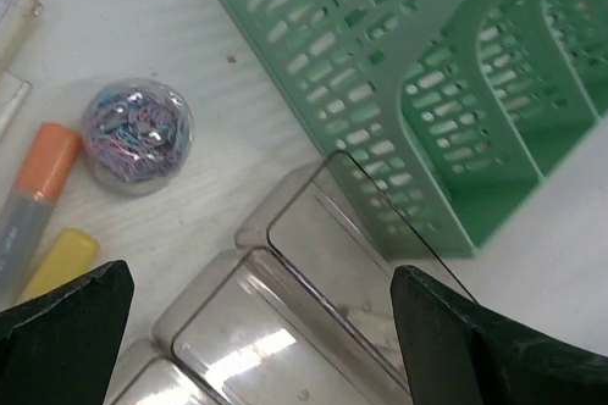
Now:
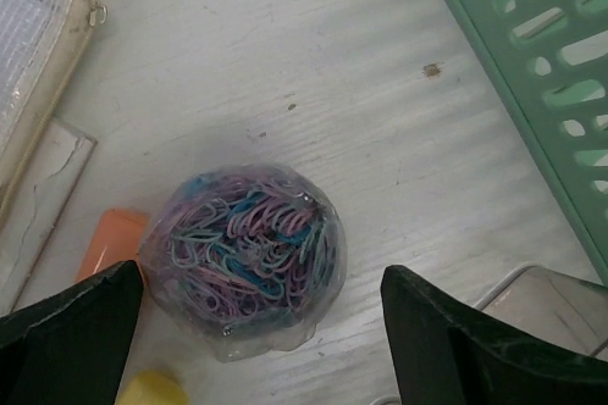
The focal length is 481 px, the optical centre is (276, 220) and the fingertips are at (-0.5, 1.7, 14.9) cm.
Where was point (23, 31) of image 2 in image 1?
out of view
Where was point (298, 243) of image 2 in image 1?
[166, 130]
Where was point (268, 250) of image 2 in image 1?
[150, 133]
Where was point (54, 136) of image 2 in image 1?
[5, 80]
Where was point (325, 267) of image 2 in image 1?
[182, 143]
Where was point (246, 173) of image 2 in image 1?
[135, 89]
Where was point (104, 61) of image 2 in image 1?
[38, 39]
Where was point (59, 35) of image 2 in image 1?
[15, 17]
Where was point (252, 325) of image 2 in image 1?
[141, 177]
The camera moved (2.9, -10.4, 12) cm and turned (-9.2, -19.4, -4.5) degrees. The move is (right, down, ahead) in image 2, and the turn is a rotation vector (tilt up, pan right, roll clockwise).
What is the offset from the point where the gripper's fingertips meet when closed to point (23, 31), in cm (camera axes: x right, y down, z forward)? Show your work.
In image 1: out of view, so can't triangulate
Depth by eye ≈ 15.8 cm
Right of the camera = (x − centre x) × depth / focal length = (23 − 276) × 15.8 / 481 = -8.3 cm
Down from the camera = (y − centre y) × depth / focal length = (31 − 220) × 15.8 / 481 = -6.2 cm
From the fingertips = (right, down, depth) − fingertips = (-8.3, -6.2, 15.8) − (-0.5, 1.7, 14.9) = (-7.8, -7.9, 0.9) cm
If I closed now, would that point be between the fingertips? no
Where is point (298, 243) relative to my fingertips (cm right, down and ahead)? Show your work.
In image 1: (166, 130)
Lens distortion: small
Corrected for the turn = (166, 130) rotated by (9.2, 19.4, 4.5) degrees = (341, 46)
Shift in y = 46 − 243 = -197 px
Pixels from centre = 46 − 220 = -174 px
Depth = (focal length × move down − pixels from centre × move ahead) / shift = (481 × (-10.4) − (-174) × 12) / (-197) = (-5002.4 − (-2088)) / (-197) = -2914.4 / (-197) = 14.8 cm
Right of the camera = (x − centre x) × depth / focal length = (298 − 276) × 14.8 / 481 = 0.7 cm
Down from the camera = (y − centre y) × depth / focal length = (243 − 220) × 14.8 / 481 = 0.7 cm
From the fingertips = (right, down, depth) − fingertips = (0.7, 0.7, 14.8) − (-0.5, 1.7, 14.9) = (1.2, -1.0, -0.1) cm
If I closed now, would that point be between the fingertips? maybe
